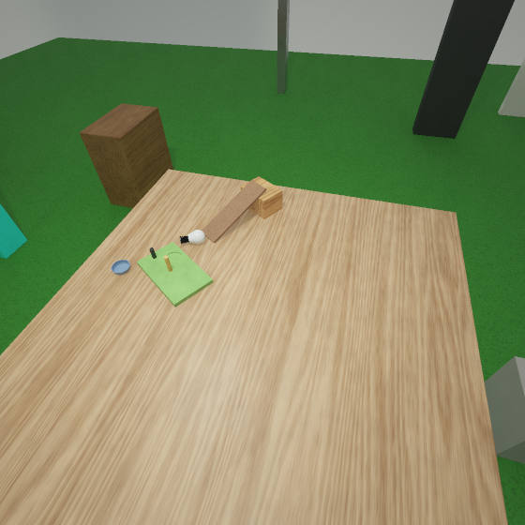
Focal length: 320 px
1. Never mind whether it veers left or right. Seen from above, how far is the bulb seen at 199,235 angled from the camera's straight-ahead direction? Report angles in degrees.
76°
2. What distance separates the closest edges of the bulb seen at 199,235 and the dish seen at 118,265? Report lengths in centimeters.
15.7cm
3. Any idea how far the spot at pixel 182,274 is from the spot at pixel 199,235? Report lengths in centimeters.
13.8cm
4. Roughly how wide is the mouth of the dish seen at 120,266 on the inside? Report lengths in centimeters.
4.8cm
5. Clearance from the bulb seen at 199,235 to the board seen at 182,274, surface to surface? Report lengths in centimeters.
1.2cm
